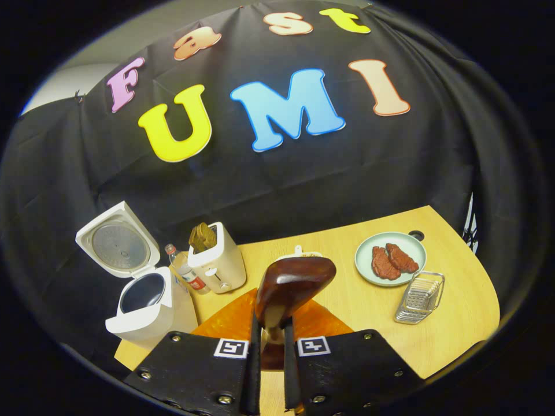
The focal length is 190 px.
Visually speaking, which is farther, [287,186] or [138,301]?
[287,186]

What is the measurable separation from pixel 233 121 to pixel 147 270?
635 millimetres

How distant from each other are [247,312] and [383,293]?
0.41 meters

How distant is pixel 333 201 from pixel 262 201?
27.9cm

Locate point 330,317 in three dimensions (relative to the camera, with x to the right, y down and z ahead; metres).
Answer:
(0.032, 0.072, 0.087)

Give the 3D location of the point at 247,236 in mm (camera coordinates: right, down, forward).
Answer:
(-130, 140, 796)

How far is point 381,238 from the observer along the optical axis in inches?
19.30

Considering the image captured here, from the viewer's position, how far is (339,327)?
0.08 meters

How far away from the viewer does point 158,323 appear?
0.24 metres

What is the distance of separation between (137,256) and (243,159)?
514mm

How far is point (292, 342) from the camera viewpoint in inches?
2.54

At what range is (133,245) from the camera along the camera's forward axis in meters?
0.39

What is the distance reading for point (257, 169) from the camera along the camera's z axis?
65.7 centimetres

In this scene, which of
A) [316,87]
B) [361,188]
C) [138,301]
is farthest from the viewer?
[361,188]

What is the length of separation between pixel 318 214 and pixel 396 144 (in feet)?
1.49

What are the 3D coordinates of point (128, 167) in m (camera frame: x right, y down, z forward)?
(-0.669, -0.213, 0.615)

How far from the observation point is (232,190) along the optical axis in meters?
0.70

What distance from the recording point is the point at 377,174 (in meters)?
0.63

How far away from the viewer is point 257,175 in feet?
2.19

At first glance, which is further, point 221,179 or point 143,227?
point 221,179

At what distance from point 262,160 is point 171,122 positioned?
39.8cm

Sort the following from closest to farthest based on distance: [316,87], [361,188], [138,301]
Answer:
[138,301] < [316,87] < [361,188]

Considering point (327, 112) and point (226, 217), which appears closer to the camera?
point (327, 112)
